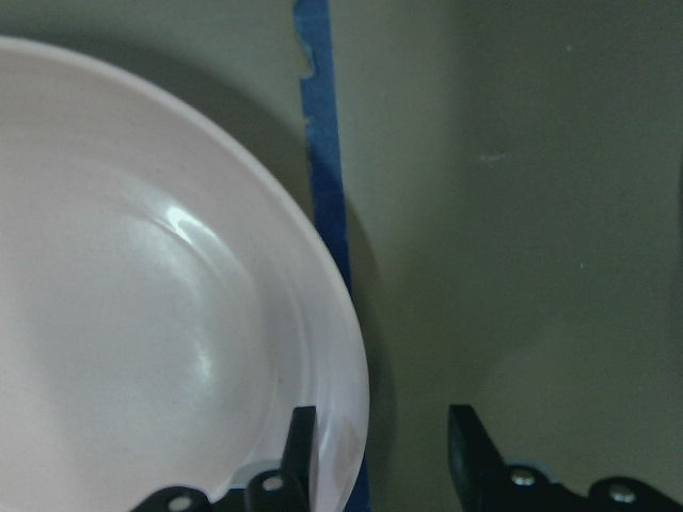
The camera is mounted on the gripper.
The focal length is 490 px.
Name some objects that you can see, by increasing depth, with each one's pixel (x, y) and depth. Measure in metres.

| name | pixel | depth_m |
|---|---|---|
| blue tape strip | [312, 16] | 0.138 |
| white plate | [168, 307] | 0.164 |

